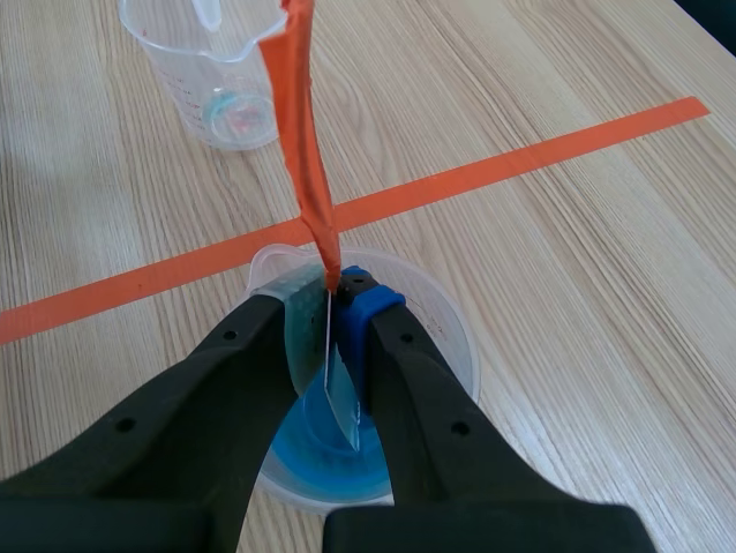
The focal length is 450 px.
Along the viewing axis, the spot at (674, 312) lies beyond the spot at (275, 512) by four centimetres.
From where the picture was taken, the spot at (590, 398) is about twenty-four centimetres away.
The camera's distance to the spot at (523, 297) comes out to twenty-six centimetres.
Comparing how far the spot at (187, 472) and the spot at (111, 148) are from the camera, the nearer is the spot at (187, 472).
The spot at (20, 228) has a depth from the camera of twenty-eight centimetres.
